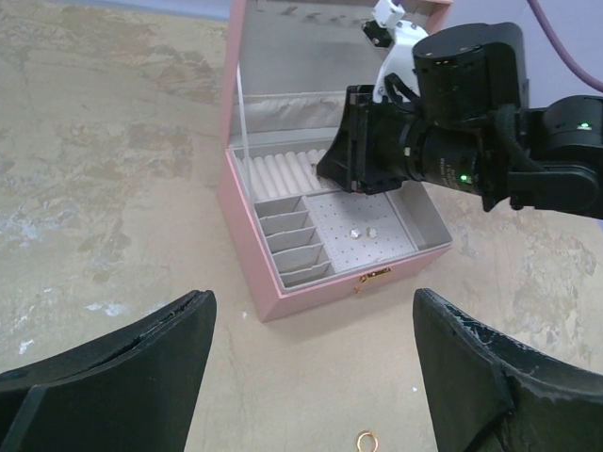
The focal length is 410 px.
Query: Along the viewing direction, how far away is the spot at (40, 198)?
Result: Looks like 43.2cm.
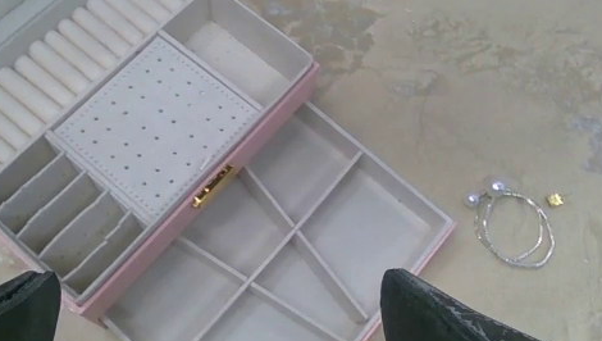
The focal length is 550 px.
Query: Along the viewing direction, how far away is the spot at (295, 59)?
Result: Looks like 39.7cm.
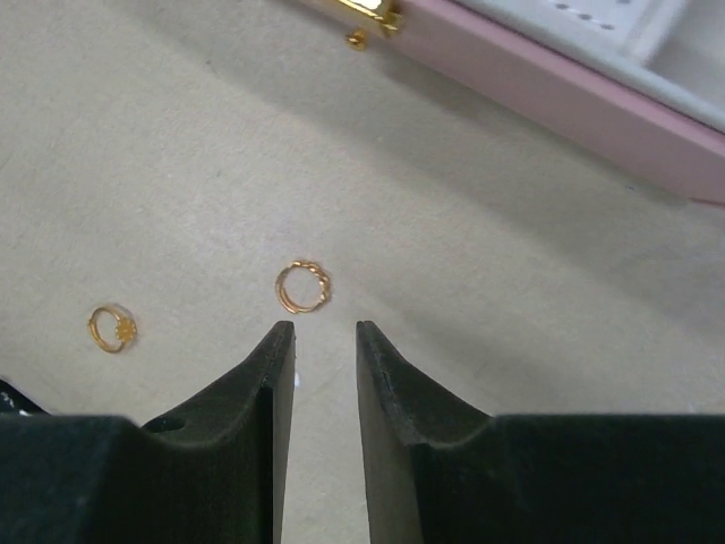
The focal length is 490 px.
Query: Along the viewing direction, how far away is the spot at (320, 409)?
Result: Looks like 20.2cm.
